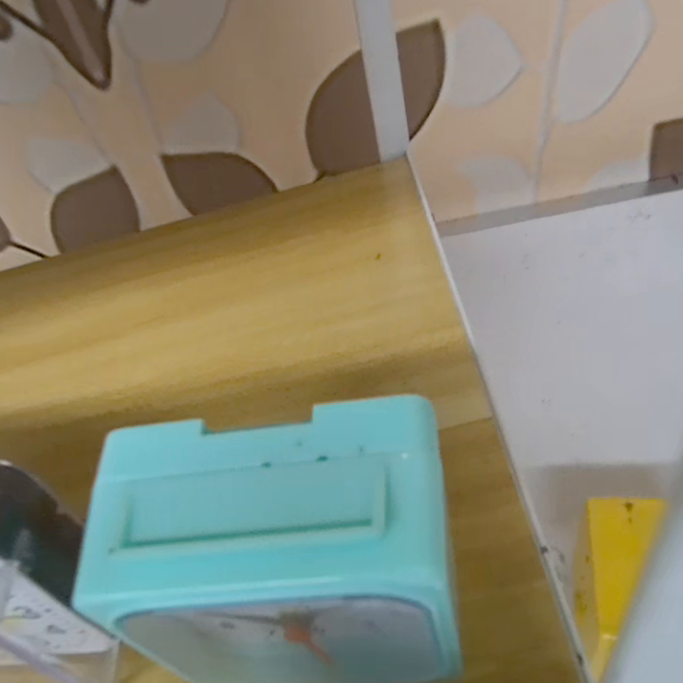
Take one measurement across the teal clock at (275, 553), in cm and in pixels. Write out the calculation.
Real size ~ 6.1 cm
Edges: (79, 573), (448, 536)
Size in pixels = sqrt((448 - 79)**2 + (573 - 536)**2) = 371 px
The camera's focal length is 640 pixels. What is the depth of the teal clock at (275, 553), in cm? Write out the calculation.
Distance = focal length * real size / size in pixels = 640 * 6.1 / 371 = 10.5 cm
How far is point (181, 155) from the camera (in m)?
0.45
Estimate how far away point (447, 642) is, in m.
0.12
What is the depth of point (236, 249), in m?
0.24
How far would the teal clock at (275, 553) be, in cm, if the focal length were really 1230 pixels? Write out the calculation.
Distance = focal length * real size / size in pixels = 1230 * 6.1 / 371 = 20.2 cm
